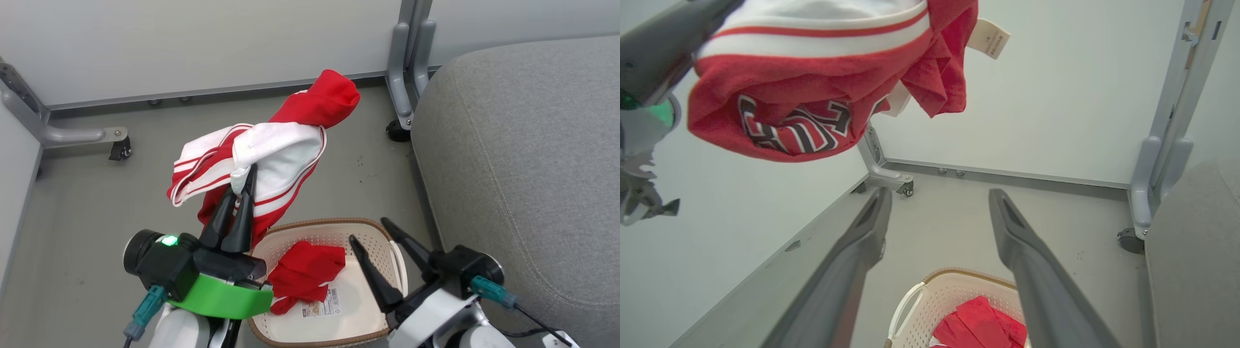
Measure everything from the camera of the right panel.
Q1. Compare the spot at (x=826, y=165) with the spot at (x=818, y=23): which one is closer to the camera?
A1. The spot at (x=818, y=23) is nearer.

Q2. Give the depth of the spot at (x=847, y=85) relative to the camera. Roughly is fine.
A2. I'd say 16 cm.

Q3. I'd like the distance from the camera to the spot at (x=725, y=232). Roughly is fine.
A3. Estimated at 65 cm.

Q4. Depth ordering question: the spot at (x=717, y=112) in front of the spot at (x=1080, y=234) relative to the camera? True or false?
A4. True

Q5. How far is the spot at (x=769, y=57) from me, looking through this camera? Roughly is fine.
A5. 13 cm or so.

